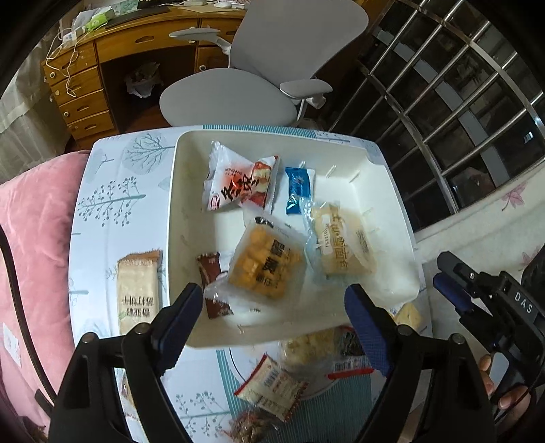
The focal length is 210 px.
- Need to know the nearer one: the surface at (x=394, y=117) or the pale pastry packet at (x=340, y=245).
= pale pastry packet at (x=340, y=245)
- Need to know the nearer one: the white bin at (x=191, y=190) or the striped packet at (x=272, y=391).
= striped packet
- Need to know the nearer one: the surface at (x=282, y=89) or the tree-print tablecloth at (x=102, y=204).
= tree-print tablecloth at (x=102, y=204)
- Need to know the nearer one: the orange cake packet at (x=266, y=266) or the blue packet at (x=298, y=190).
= orange cake packet
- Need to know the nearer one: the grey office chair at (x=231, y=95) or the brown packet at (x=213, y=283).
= brown packet
